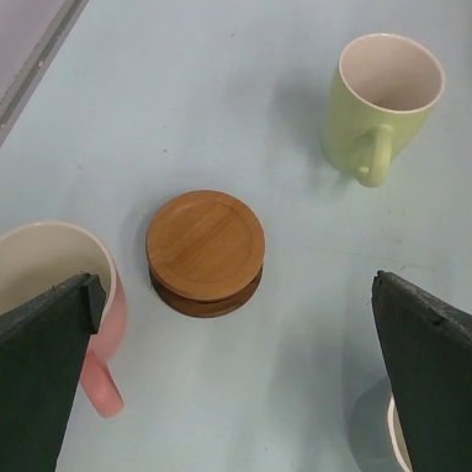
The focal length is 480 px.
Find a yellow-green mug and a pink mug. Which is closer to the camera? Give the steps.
Yellow-green mug: at (388, 79), depth: about 40.1 cm
Pink mug: at (32, 258), depth: about 29.8 cm
Comparison: 29.8 < 40.1
Closer to the camera: pink mug
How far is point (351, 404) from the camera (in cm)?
34.4
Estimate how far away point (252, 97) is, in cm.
47.1
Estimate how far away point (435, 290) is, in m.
0.389
